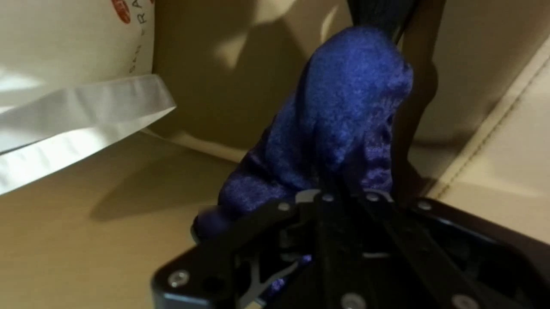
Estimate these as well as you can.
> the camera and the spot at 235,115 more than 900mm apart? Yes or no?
no
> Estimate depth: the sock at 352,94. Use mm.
149mm
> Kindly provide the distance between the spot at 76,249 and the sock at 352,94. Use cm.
39.0cm
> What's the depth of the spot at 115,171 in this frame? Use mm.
477mm
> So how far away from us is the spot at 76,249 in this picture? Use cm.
38.2cm
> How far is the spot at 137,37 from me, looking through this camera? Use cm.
32.8cm
